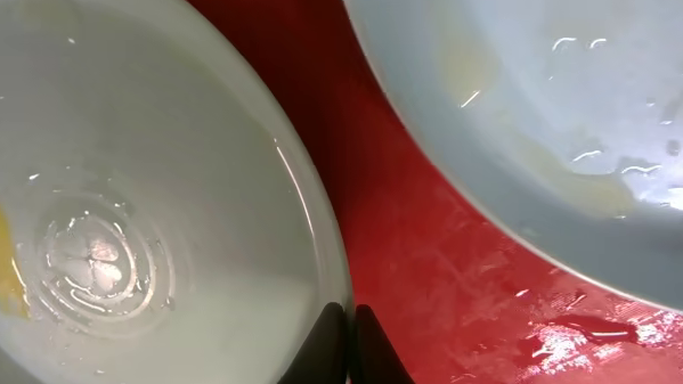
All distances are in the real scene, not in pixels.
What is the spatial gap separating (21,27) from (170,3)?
4.2 cm

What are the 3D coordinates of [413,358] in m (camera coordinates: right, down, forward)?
(0.022, 0.051, 0.114)

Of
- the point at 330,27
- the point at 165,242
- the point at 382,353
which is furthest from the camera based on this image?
the point at 165,242

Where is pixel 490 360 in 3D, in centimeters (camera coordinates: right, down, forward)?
(4.4, 5.0, 10.8)

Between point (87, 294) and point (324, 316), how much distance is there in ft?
0.29

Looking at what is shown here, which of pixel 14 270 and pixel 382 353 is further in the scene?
pixel 14 270

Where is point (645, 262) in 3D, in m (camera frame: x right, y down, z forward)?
(0.069, 0.016, 0.082)

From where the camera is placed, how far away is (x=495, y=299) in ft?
0.34

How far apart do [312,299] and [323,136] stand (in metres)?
0.05

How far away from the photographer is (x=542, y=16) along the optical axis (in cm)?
7.7

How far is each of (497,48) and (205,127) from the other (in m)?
0.07

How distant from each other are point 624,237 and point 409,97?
0.06 meters

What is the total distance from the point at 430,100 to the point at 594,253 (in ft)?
0.16

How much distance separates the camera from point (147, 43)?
0.09 m

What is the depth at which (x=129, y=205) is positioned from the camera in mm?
109

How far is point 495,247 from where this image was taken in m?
0.10

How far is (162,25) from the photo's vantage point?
0.304 feet

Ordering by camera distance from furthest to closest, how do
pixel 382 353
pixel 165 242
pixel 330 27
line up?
pixel 165 242 → pixel 330 27 → pixel 382 353

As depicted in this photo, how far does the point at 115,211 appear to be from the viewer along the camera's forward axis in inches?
4.34

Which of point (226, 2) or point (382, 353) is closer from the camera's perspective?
point (382, 353)

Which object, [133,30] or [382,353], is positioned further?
[133,30]

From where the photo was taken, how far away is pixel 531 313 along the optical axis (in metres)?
0.10

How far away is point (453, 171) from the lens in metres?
0.08
